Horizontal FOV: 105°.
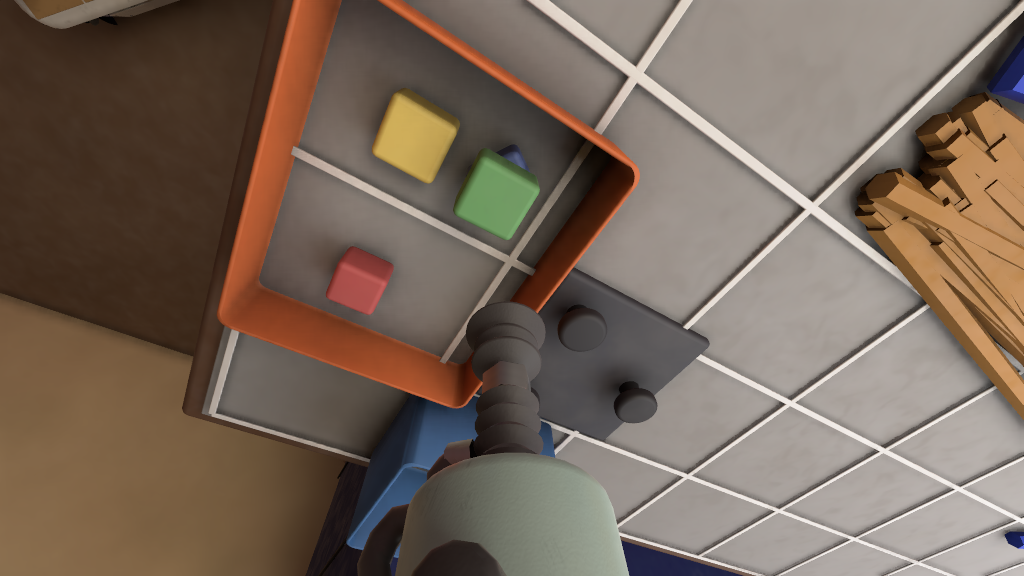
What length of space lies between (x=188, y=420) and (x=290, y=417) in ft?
3.540

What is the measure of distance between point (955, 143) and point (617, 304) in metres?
0.219

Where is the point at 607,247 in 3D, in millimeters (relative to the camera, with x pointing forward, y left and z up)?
(286, -69, 29)

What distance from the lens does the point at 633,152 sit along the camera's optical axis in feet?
0.819

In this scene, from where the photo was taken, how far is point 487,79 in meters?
0.225

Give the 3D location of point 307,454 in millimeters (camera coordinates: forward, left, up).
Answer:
(1238, 641, -522)

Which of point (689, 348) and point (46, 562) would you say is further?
point (46, 562)

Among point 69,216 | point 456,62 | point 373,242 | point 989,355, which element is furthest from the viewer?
point 69,216

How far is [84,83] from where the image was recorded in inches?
33.42

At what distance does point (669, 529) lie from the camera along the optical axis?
51.6 cm

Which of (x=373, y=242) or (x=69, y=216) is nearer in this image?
(x=373, y=242)

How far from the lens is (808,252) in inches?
11.54

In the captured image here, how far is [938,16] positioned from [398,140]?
0.989ft

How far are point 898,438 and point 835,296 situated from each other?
242 millimetres

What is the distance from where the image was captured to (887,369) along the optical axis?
36.4 cm

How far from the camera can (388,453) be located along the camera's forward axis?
0.338 meters

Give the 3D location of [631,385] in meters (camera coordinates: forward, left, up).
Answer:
(0.348, -0.105, -0.086)

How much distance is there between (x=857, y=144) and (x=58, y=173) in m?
1.497

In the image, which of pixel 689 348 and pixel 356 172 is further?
pixel 689 348

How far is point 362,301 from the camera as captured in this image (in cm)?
27.3

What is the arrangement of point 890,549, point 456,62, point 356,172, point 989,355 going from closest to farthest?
point 456,62, point 356,172, point 989,355, point 890,549

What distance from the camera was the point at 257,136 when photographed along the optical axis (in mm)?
242

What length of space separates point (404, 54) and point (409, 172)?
0.205 feet
